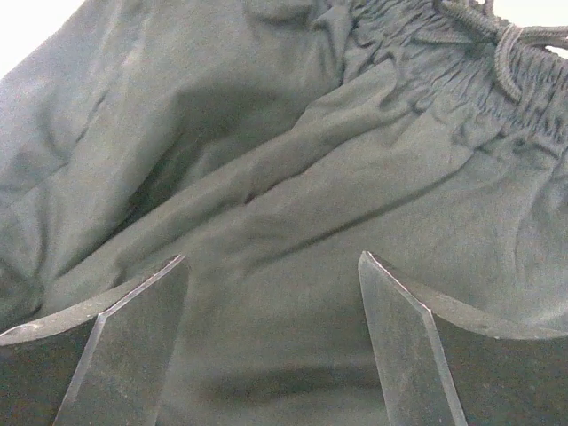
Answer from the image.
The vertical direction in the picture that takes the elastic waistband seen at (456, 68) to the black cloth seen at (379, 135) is down.
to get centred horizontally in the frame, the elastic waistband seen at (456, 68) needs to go left.
